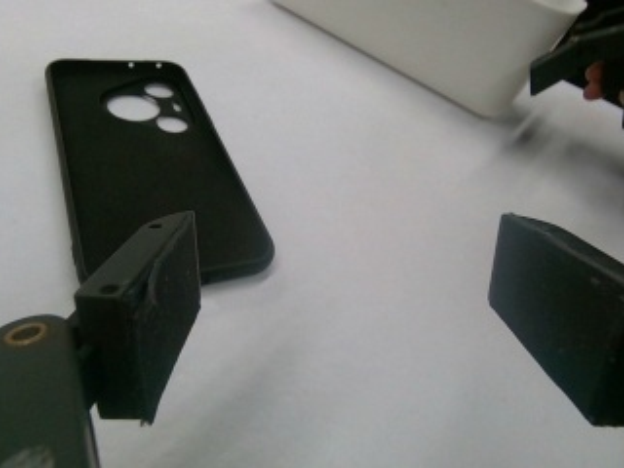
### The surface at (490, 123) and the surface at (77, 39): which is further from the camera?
the surface at (490, 123)

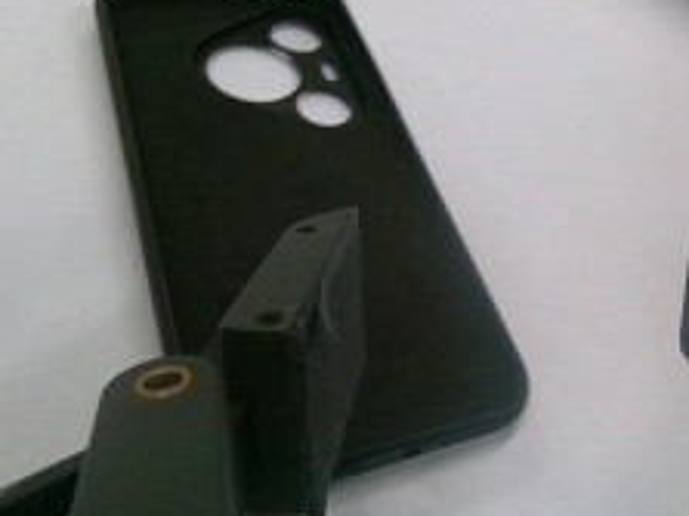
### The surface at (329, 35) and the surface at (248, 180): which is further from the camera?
the surface at (329, 35)

